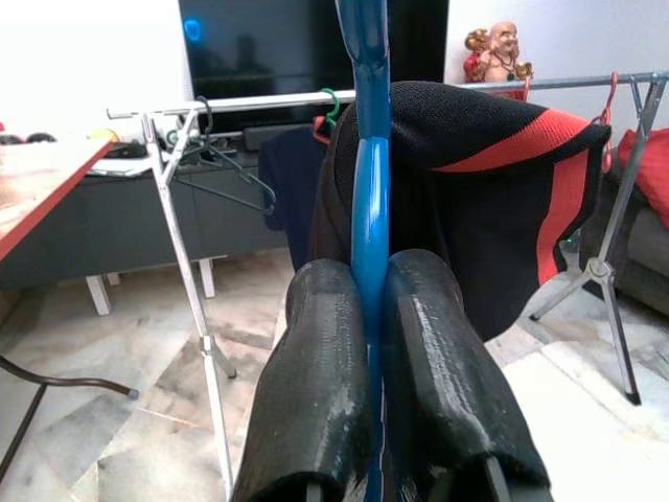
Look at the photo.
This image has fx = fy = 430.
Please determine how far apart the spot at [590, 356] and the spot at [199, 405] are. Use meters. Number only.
1.153
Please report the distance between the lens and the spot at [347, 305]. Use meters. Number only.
0.080
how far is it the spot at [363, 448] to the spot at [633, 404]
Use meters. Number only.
1.348
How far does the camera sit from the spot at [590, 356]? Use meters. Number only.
1.267
